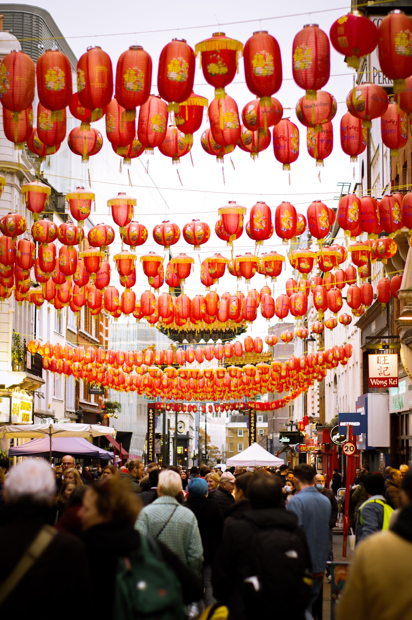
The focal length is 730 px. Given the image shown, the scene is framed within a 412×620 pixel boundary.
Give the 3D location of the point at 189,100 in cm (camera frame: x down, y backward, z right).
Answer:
(-293, -1018, -23)

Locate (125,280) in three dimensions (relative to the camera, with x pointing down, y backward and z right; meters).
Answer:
(-0.68, -17.09, -1.89)

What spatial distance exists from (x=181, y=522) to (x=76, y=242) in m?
9.51

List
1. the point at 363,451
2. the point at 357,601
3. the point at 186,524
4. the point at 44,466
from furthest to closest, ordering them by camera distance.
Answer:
the point at 363,451
the point at 186,524
the point at 44,466
the point at 357,601

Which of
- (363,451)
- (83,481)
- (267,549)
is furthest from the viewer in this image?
(363,451)

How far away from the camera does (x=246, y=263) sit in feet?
53.0

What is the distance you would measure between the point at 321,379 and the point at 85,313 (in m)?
18.8

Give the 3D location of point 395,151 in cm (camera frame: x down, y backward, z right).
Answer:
(-210, -965, 251)

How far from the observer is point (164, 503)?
619 centimetres

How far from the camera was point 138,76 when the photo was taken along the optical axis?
8.45 m

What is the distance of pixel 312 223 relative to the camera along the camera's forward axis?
13.5 metres

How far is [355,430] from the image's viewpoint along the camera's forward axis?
933 inches

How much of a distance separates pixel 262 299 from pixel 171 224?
669 centimetres

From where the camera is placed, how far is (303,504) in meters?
7.47

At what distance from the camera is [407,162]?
2105 cm

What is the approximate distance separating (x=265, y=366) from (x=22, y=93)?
25455 mm

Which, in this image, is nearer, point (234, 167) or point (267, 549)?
point (267, 549)

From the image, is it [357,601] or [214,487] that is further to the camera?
[214,487]

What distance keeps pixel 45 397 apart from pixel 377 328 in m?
15.9

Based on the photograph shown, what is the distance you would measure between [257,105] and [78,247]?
35.2 meters

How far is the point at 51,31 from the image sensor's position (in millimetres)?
55344

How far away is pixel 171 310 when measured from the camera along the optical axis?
829 inches
